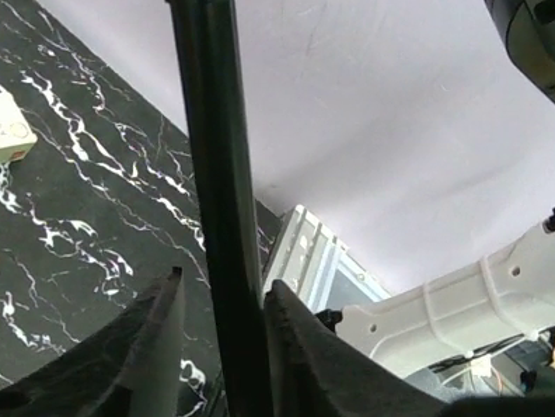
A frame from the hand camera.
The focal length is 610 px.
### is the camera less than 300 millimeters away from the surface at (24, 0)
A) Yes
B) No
B)

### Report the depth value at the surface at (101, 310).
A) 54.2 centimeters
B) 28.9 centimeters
A)

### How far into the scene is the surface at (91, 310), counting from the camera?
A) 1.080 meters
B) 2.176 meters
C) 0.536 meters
C)

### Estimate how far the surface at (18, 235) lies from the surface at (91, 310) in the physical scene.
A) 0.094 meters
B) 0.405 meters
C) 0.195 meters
A)

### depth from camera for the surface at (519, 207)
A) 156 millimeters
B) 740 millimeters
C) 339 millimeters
B)

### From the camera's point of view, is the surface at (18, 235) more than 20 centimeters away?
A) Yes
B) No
A)

